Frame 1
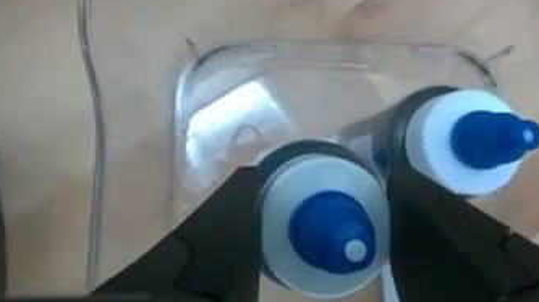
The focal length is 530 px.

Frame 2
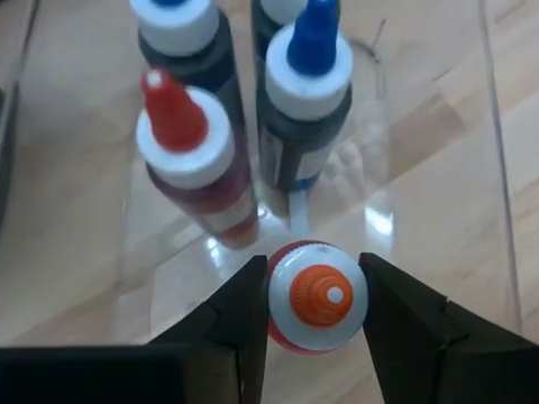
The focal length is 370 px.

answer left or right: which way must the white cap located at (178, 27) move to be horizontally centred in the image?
right

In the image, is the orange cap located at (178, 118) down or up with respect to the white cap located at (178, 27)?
down

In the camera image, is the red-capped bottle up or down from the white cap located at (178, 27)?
down

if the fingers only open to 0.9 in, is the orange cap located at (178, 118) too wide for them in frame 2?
no

